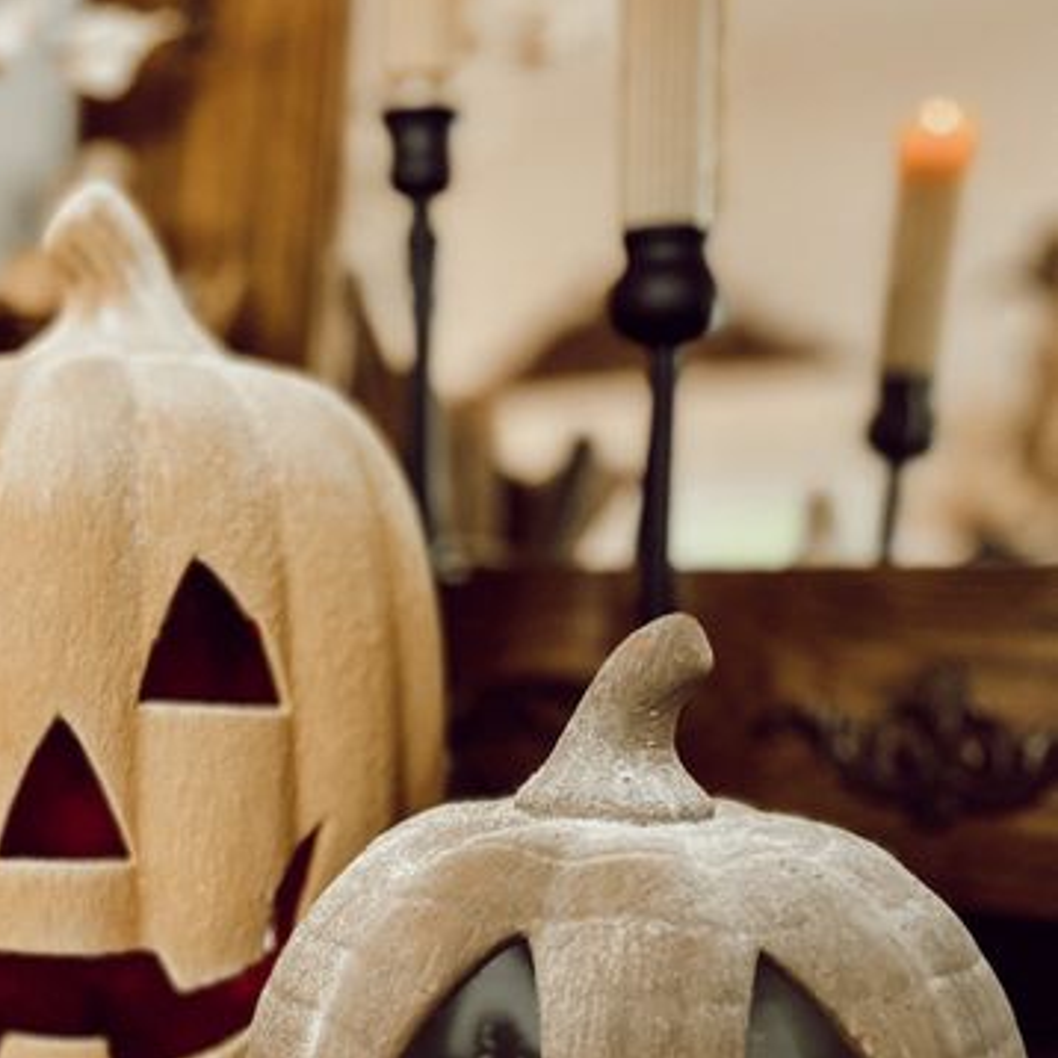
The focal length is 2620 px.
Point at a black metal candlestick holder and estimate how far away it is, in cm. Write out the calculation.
Location: (424, 246)
Edges: (418, 104), (435, 548)
Size in the image = √((435 − 418)² + (548 − 104)²) = 444 px
True size ≈ 13.1 cm
Distance from the camera = focal length × true size ÷ size in the image = 2620 × 13.1 ÷ 444 = 77.3 cm
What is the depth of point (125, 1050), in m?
0.661
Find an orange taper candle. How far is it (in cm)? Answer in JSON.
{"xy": [672, 16], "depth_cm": 67.5}
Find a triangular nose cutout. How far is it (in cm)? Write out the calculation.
Location: (60, 808)
Edges: (57, 719), (69, 861)
Size in the image = √((69 − 57)² + (861 − 719)²) = 143 px
True size ≈ 3.6 cm
Distance from the camera = focal length × true size ÷ size in the image = 2620 × 3.6 ÷ 143 = 66.0 cm
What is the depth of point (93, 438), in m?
0.637
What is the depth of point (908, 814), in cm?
77.1
